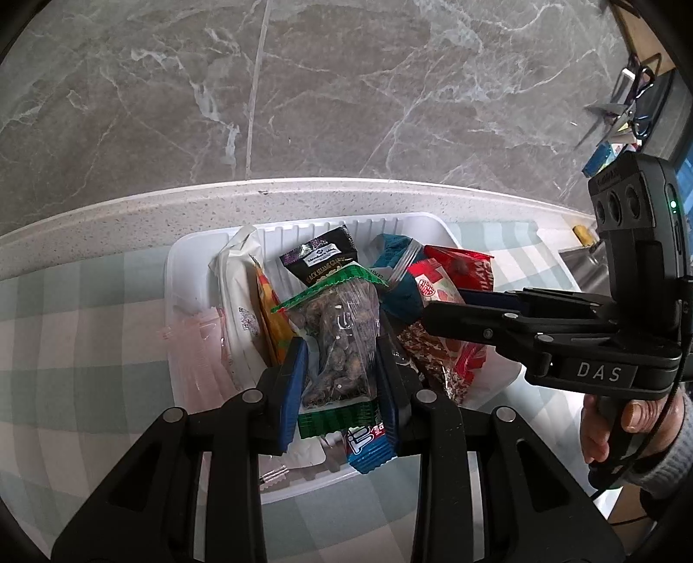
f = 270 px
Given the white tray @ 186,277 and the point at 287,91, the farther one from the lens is the white tray @ 186,277.
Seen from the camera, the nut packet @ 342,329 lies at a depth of 10.7 centimeters.
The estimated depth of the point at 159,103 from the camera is 12.0 centimeters.
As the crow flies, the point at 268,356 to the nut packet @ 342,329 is 6.3 centimeters.
